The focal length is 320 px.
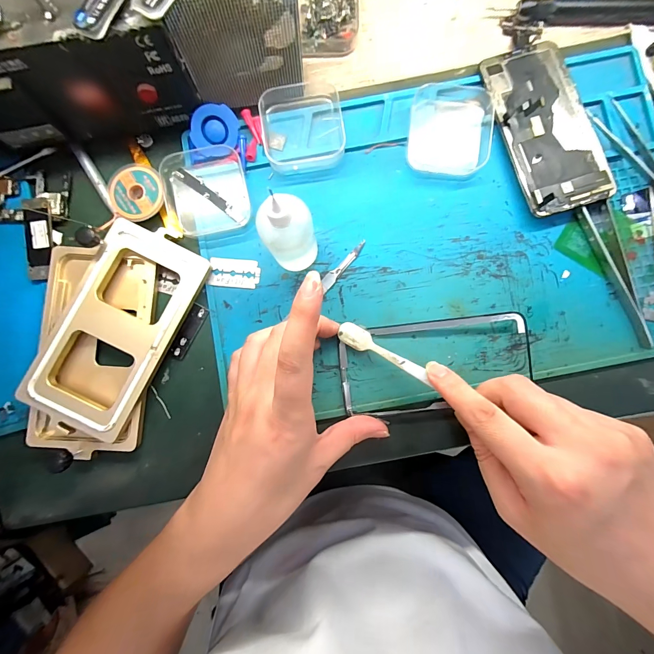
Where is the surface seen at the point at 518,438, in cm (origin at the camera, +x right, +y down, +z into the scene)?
(10.3, 6.0, 17.0)

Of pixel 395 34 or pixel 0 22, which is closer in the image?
pixel 0 22

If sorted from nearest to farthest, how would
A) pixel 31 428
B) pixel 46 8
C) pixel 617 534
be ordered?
pixel 617 534, pixel 46 8, pixel 31 428

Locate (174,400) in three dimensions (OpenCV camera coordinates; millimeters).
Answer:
(-120, 58, 250)

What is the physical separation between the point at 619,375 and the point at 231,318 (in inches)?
11.95

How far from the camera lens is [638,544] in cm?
15.5

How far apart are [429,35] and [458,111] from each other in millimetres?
80

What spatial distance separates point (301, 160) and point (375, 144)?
6.2 centimetres

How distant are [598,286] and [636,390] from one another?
0.272 feet

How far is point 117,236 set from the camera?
24.2cm

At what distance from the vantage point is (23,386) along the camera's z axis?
0.227 metres

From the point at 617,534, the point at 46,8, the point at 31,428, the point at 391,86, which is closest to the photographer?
the point at 617,534

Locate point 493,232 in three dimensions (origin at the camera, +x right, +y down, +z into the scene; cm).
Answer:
(13.3, -7.6, 25.3)

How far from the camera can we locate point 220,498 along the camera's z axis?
190mm

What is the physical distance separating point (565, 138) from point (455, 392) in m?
0.220

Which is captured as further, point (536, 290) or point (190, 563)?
point (536, 290)

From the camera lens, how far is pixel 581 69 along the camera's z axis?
263 millimetres

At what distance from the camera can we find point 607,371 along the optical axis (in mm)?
244

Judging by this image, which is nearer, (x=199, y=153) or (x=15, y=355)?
(x=199, y=153)

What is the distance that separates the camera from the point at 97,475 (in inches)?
9.63

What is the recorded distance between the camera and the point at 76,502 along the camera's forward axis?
24.4cm

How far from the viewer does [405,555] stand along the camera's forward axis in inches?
11.36

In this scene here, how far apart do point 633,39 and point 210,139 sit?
35.5 cm
